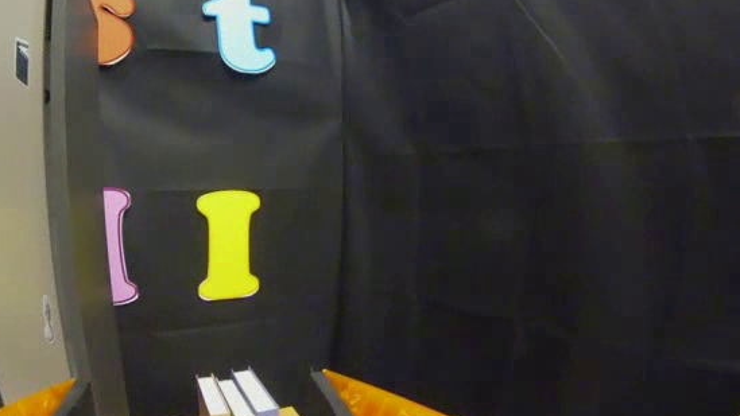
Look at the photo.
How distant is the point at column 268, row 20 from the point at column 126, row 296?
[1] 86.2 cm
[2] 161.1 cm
1
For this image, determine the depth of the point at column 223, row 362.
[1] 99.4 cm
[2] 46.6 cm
1
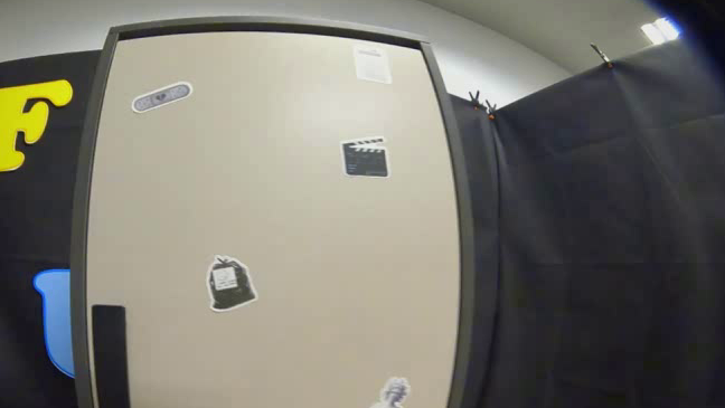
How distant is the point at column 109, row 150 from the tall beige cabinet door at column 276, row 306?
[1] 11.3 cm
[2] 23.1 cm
2
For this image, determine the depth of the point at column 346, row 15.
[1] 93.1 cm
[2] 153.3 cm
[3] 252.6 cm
2
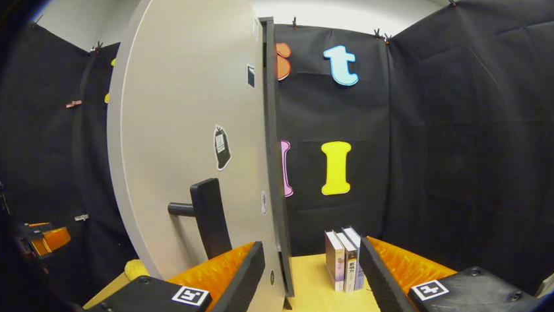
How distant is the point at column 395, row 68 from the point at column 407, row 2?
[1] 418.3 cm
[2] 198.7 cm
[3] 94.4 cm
3
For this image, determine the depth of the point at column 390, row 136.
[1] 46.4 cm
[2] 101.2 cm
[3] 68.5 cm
2
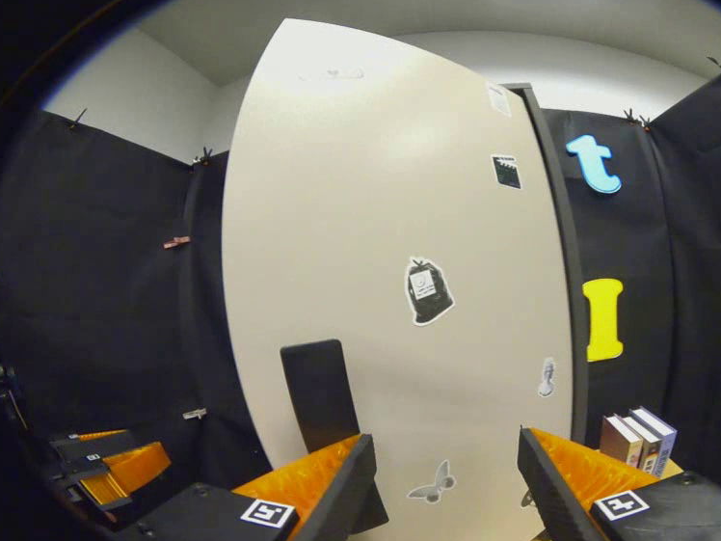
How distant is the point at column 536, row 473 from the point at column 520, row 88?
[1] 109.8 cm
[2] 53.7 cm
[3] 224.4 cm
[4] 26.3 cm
2
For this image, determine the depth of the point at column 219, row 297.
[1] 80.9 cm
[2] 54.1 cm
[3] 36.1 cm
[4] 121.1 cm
1
